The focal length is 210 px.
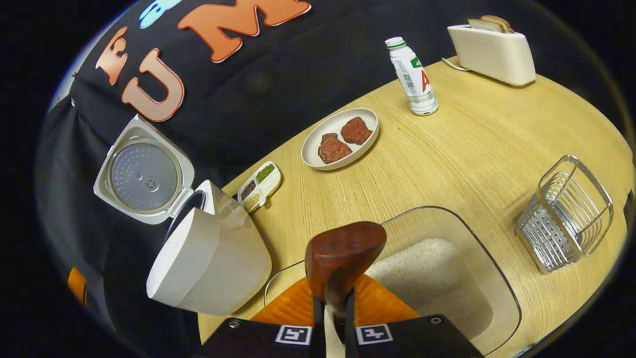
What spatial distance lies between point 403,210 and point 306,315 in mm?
230

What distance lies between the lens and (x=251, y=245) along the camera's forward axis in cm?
28.8

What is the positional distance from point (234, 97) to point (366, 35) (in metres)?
0.492

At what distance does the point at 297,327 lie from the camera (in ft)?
0.214

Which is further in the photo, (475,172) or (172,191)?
(172,191)

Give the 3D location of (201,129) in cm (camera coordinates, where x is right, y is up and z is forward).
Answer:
(-43.7, 20.8, 64.0)

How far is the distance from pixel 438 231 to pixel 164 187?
57.3 centimetres

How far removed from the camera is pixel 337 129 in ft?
1.673

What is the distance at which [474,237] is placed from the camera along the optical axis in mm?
175

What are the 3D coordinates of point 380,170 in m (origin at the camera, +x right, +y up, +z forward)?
(0.113, 0.018, 0.352)

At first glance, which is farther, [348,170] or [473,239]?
[348,170]

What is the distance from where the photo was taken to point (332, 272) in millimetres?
83

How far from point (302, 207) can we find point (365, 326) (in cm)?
35.5

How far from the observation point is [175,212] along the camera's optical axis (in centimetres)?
45.2

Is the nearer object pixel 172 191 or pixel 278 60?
pixel 172 191

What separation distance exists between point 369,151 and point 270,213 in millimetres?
282

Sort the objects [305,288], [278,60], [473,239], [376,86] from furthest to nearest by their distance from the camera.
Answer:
[376,86]
[278,60]
[473,239]
[305,288]

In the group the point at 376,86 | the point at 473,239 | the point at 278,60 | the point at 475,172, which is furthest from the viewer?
the point at 376,86

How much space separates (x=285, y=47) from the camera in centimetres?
49.8

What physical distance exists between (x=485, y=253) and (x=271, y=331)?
22.7 centimetres

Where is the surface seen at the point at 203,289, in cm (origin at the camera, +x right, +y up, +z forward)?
(-16.7, -17.4, 21.1)

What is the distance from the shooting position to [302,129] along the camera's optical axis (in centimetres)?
72.9

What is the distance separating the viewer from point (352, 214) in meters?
0.324
